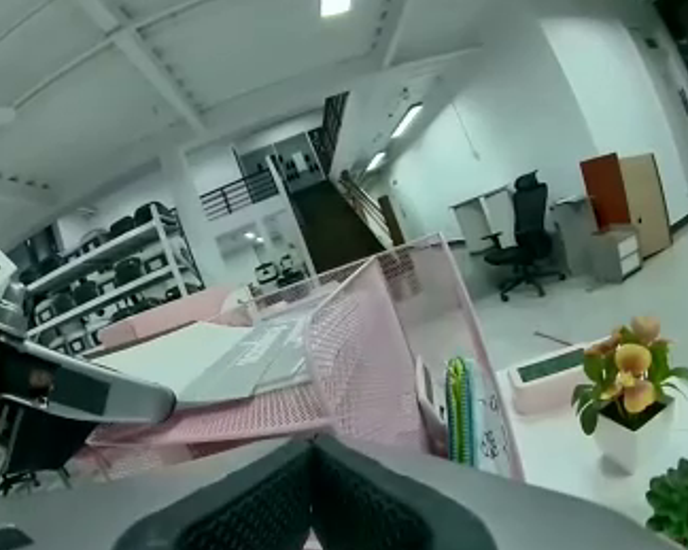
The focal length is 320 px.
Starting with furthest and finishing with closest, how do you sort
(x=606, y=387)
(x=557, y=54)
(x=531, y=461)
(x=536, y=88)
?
(x=536, y=88) > (x=557, y=54) > (x=531, y=461) > (x=606, y=387)

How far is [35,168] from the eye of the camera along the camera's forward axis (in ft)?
7.391

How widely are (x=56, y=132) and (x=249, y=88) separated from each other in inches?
73.73

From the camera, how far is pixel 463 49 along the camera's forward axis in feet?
10.239

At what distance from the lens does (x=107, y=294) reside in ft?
8.641

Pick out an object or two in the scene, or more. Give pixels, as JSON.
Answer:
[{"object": "white notebook", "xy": [183, 357]}, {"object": "pink mesh desk organizer", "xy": [385, 311]}]

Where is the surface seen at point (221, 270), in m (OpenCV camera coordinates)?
(-1.234, -0.045, 3.094)

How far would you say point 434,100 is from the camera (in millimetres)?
4273

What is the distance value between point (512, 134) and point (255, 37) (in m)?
2.840

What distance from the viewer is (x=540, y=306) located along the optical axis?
2.527m

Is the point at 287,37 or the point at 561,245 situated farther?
the point at 561,245

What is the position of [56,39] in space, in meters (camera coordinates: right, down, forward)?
(-1.712, -1.458, 1.235)

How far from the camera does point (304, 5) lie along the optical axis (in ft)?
6.634

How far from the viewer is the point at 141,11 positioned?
1.433 m

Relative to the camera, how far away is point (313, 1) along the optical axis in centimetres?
199.8

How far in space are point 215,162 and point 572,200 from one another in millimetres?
4845

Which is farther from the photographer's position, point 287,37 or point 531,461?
point 287,37

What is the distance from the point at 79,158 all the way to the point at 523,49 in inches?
179.87
